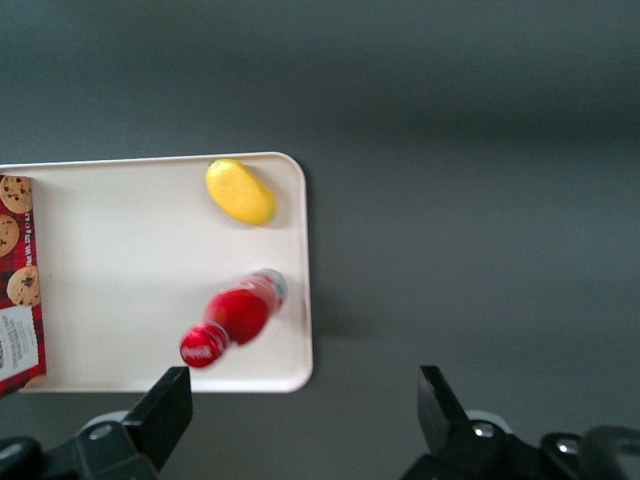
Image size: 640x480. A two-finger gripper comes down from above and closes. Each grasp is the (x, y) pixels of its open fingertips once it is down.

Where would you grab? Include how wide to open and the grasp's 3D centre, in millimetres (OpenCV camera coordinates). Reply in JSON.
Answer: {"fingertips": [[191, 310], [244, 353]], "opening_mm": 49, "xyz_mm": [-76, 66, 276]}

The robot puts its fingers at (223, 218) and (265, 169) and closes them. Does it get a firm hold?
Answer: Yes

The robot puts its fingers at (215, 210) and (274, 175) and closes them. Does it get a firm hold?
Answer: Yes

